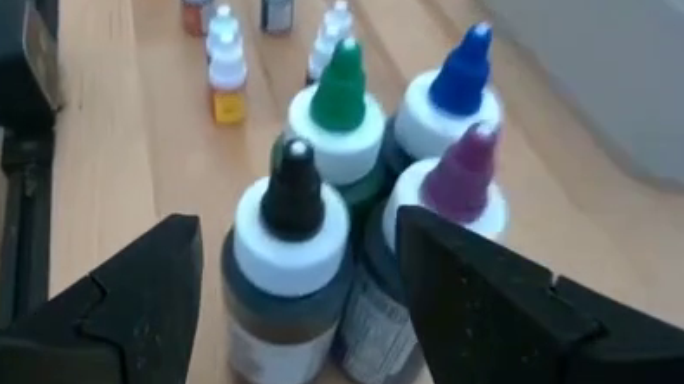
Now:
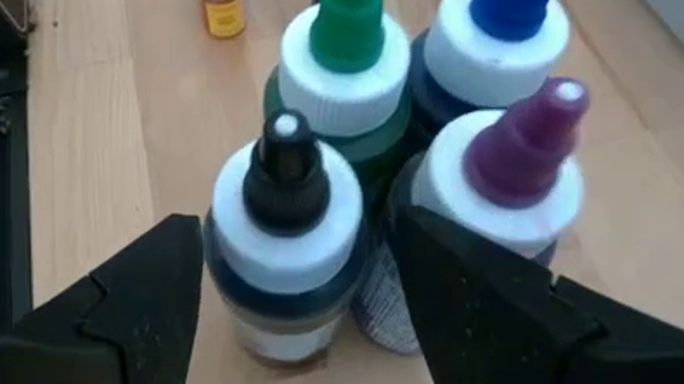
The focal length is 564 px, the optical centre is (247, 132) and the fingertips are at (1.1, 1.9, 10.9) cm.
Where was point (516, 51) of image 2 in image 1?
[462, 123]
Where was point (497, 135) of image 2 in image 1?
[442, 167]
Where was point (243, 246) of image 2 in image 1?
[255, 246]
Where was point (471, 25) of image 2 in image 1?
[429, 104]
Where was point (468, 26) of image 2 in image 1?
[426, 105]
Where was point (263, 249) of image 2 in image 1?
[272, 250]
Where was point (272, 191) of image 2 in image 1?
[284, 199]
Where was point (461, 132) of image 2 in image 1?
[418, 173]
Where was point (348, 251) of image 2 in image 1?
[340, 260]
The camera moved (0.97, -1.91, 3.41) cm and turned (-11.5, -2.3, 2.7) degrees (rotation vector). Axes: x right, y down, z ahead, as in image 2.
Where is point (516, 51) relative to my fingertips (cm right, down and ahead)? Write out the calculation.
Same point in image 1: (462, 123)
Lens distortion: small
Without the rotation = (462, 123) rotated by (11.5, 2.3, -2.7) degrees = (491, -5)
Disparity in y = -5 − 51 = -56 px
Pixels from centre = -5 − 132 = -137 px
Depth = (focal length × move down − pixels from centre × move ahead) ÷ disparity = (564 × (-1.91) − (-137) × 3.41) ÷ (-56) = (-1077.24 − (-467.17)) ÷ (-56) = -610.07 ÷ (-56) = 10.9 cm
Right of the camera = (x − centre x) × depth ÷ focal length = (516 − 247) × 10.9 ÷ 564 = 5.2 cm
Down from the camera = (y − centre y) × depth ÷ focal length = (51 − 132) × 10.9 ÷ 564 = -1.6 cm
From the fingertips = (right, down, depth) − fingertips = (5.2, -1.6, 10.9) − (1.1, 1.9, 10.9) = (4.1, -3.5, 0.0) cm
Would closing now pinch that exact spot? no
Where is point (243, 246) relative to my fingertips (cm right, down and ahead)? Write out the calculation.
Same point in image 1: (255, 246)
Lens distortion: small
Without the rotation = (255, 246) rotated by (11.5, 2.3, -2.7) degrees = (280, 130)
Disparity in y = 130 − 246 = -116 px
Pixels from centre = 130 − 132 = -2 px
Depth = (focal length × move down − pixels from centre × move ahead) ÷ disparity = (564 × (-1.91) − (-2) × 3.41) ÷ (-116) = (-1077.24 − (-6.82)) ÷ (-116) = -1070.42 ÷ (-116) = 9.2 cm
Right of the camera = (x − centre x) × depth ÷ focal length = (243 − 247) × 9.2 ÷ 564 = -0.1 cm
Down from the camera = (y − centre y) × depth ÷ focal length = (246 − 132) × 9.2 ÷ 564 = 1.9 cm
From the fingertips = (right, down, depth) − fingertips = (-0.1, 1.9, 9.2) − (1.1, 1.9, 10.9) = (-1.2, 0.0, -1.7) cm
Would closing now pinch that exact spot? yes
